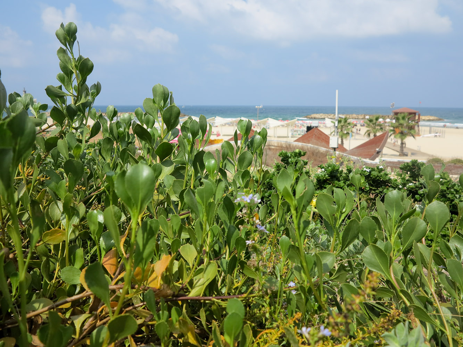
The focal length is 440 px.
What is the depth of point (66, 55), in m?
0.573
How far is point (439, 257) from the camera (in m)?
0.535
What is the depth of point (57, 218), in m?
0.540
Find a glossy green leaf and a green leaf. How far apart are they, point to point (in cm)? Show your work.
Glossy green leaf: at (97, 282), depth: about 50.7 cm
Green leaf: at (136, 188), depth: about 50.6 cm
Offset across the image: about 11.7 cm
Depth offset = 50.7 - 50.6 = 0.1 cm
Straight-line distance = sqrt(offset across the image^2 + depth offset^2) = sqrt(11.7^2 + 0.1^2) = 11.7 cm
